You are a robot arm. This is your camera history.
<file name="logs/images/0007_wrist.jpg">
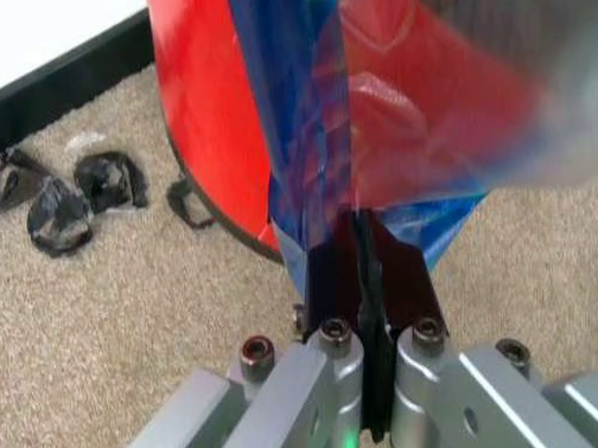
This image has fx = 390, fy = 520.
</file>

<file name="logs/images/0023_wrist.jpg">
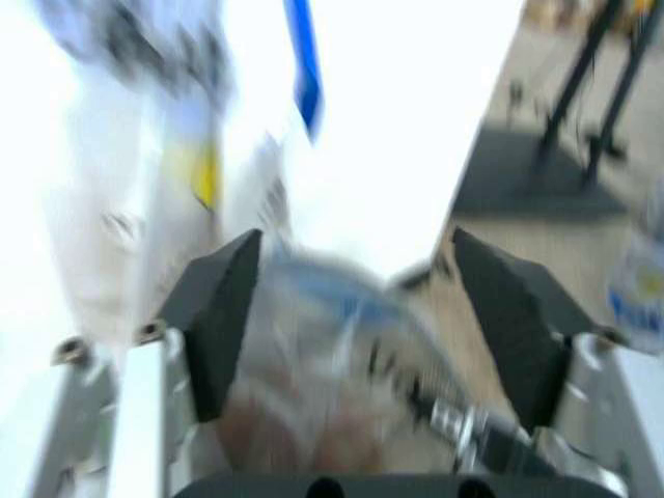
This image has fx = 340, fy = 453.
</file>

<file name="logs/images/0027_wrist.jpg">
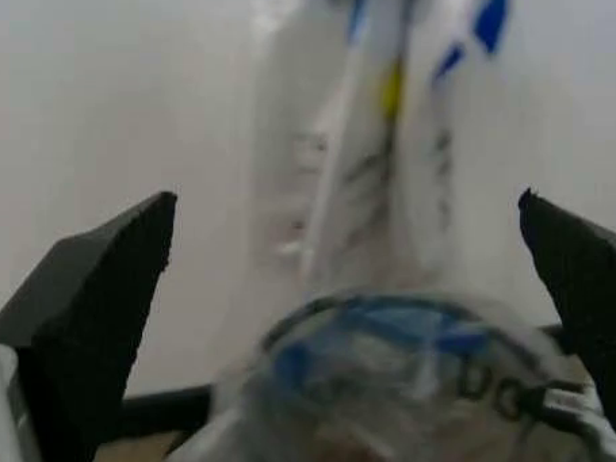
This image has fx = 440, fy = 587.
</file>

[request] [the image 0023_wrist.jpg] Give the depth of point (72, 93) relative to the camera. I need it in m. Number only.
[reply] 0.266
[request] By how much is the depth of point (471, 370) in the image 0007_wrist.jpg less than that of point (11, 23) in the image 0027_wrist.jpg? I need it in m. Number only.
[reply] 0.323
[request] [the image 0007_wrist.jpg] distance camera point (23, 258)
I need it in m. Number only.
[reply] 0.395
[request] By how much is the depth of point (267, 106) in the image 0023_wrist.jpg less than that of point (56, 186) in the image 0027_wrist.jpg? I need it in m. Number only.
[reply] 0.169
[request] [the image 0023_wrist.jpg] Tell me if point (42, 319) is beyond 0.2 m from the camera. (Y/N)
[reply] Y.
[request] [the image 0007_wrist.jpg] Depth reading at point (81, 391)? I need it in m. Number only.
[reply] 0.354
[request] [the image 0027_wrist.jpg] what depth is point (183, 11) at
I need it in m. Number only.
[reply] 0.424
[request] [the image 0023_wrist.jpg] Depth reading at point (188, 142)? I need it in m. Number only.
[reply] 0.273
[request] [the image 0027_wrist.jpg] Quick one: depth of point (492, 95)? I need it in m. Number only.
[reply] 0.542
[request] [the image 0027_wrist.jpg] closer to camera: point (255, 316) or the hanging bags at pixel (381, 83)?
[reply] hanging bags at pixel (381, 83)
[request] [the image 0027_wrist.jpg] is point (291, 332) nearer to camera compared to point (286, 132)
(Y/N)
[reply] Y.
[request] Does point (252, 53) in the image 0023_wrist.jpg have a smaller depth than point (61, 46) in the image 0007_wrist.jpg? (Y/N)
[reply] Y.
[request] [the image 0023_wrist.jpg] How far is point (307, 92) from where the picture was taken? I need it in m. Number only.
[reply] 0.291
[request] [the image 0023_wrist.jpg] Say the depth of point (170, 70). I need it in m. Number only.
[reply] 0.289
